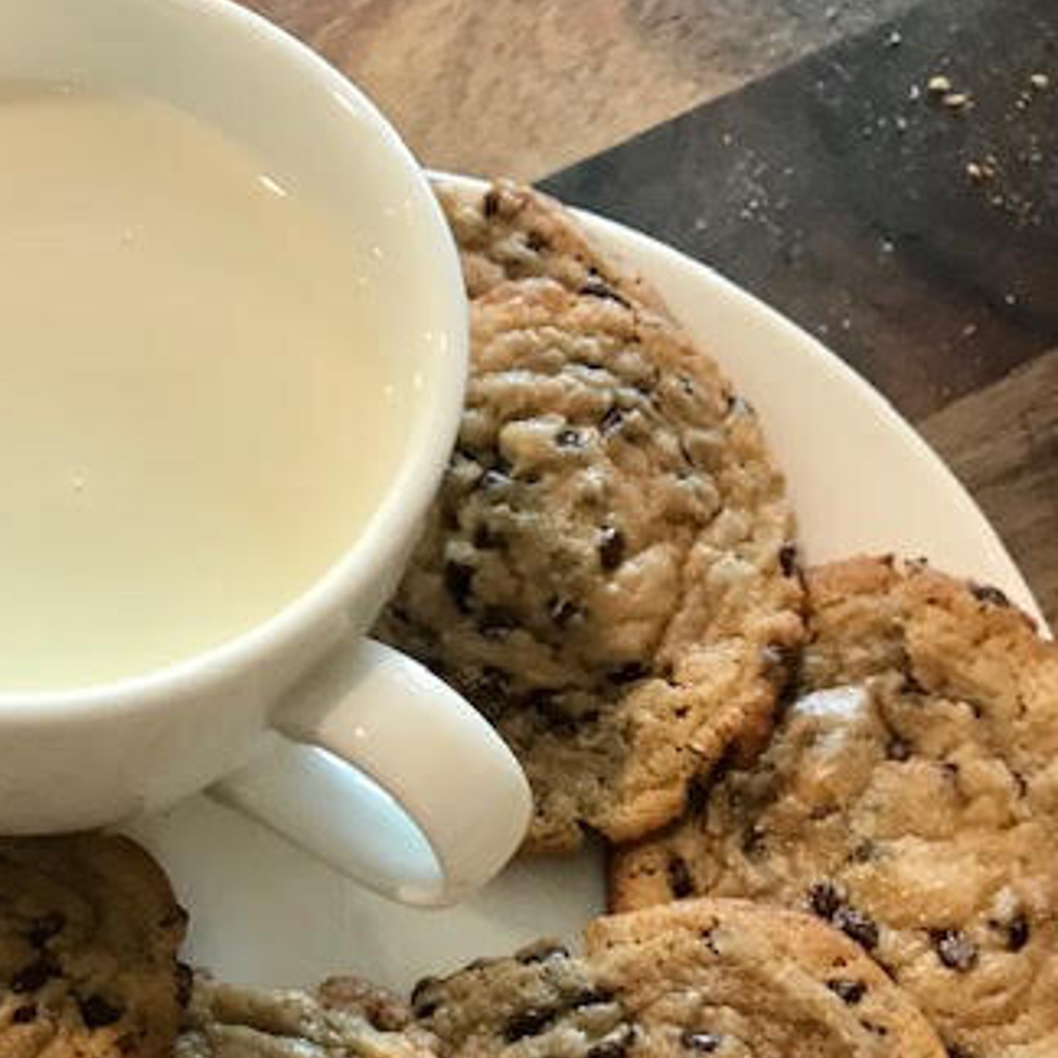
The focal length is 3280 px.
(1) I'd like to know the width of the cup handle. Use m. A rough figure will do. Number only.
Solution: 0.03
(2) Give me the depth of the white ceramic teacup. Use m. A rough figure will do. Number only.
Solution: 0.35
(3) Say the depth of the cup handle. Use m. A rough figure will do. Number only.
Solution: 0.36
